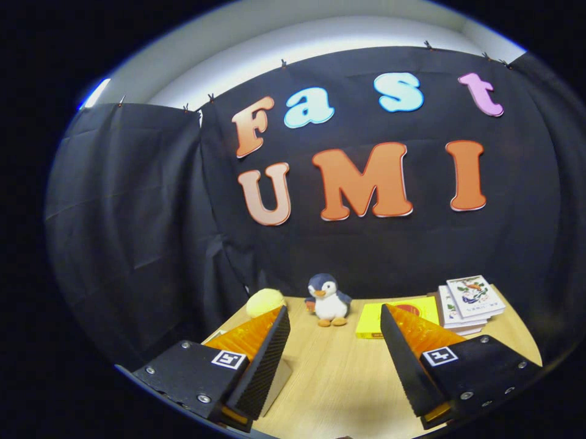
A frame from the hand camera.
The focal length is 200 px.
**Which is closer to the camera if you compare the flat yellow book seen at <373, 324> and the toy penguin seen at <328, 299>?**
That would be the flat yellow book.

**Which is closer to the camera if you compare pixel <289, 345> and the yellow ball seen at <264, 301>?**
That would be pixel <289, 345>.

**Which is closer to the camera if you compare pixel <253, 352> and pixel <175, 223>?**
That would be pixel <253, 352>.

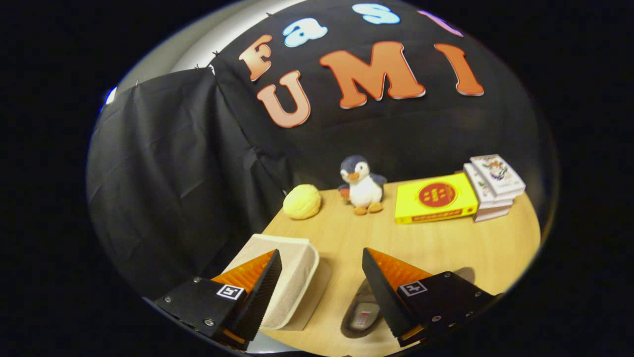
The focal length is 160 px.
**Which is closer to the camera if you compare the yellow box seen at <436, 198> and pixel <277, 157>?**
That would be the yellow box seen at <436, 198>.

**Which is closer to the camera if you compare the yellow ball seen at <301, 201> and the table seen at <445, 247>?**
That would be the table.

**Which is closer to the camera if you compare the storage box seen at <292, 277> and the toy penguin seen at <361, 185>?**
That would be the storage box.

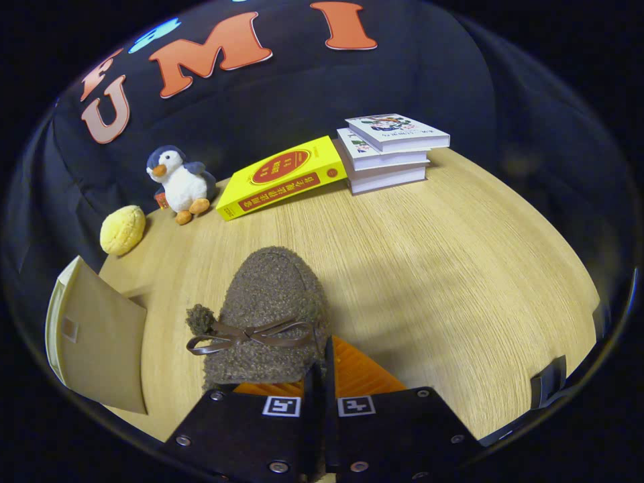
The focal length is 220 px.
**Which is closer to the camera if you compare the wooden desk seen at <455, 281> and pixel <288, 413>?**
That would be pixel <288, 413>.

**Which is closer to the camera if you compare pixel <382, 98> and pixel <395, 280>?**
That would be pixel <395, 280>.

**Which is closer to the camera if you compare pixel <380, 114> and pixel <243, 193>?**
That would be pixel <243, 193>.

